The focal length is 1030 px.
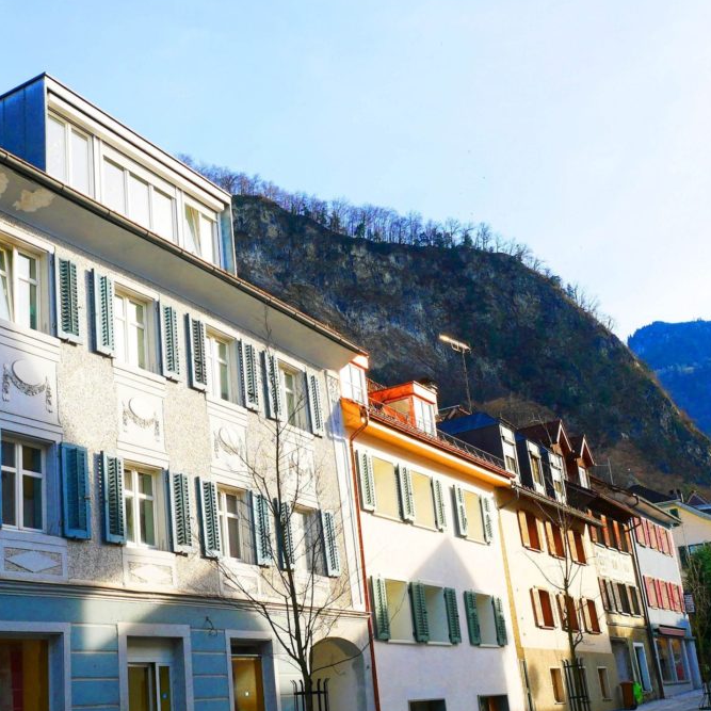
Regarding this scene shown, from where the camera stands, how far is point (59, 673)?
44.6ft

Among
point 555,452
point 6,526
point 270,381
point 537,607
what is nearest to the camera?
point 6,526

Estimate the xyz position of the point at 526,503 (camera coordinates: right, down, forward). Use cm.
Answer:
(541, 470, 3267)

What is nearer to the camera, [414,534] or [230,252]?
[230,252]

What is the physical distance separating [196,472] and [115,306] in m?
3.08

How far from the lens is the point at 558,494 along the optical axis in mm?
36764

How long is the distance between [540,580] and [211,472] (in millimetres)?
17350

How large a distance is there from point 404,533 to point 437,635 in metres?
2.72

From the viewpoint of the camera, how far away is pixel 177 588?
16.1 m

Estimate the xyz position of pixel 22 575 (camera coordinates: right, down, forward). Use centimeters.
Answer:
(-431, 285, 1334)

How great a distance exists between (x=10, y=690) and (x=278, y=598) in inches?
249

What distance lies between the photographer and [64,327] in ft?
50.0

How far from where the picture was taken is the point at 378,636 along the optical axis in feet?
71.2

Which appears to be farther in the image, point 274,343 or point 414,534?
point 414,534

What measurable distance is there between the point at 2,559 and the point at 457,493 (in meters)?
16.5

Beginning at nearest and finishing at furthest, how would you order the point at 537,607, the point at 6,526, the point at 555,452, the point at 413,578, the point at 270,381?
1. the point at 6,526
2. the point at 270,381
3. the point at 413,578
4. the point at 537,607
5. the point at 555,452

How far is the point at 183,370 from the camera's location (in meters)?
17.8

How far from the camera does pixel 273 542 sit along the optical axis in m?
19.2

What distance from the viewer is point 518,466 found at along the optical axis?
34339 mm

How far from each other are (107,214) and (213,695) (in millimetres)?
7718

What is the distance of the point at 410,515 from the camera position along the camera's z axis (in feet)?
81.5

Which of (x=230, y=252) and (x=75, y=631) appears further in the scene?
(x=230, y=252)

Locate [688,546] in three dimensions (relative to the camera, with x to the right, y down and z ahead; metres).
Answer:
(21.25, 12.20, 65.75)
